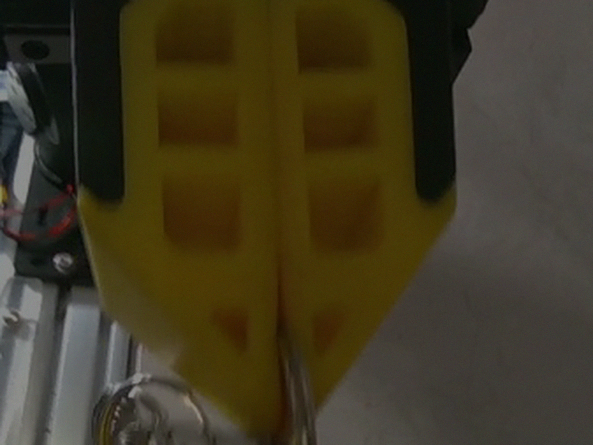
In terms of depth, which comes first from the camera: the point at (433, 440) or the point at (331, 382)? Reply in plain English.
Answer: Between the point at (433, 440) and the point at (331, 382), the one closer to the camera is the point at (331, 382).
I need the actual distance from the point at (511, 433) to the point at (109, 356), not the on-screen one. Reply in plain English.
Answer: A straight line from the point at (511, 433) to the point at (109, 356) would be 26.7 cm long.
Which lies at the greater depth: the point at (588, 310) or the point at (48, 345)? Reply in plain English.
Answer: Of the point at (588, 310) and the point at (48, 345), the camera is farther from the point at (588, 310).
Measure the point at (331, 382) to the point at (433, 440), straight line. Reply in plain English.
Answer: The actual distance between the point at (331, 382) and the point at (433, 440) is close to 38.2 cm.
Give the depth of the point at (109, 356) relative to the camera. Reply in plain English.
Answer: Seen from the camera, the point at (109, 356) lies at a depth of 42.8 cm.
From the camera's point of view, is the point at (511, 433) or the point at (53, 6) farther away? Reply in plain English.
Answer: Measured from the camera, the farther of the point at (53, 6) and the point at (511, 433) is the point at (511, 433).
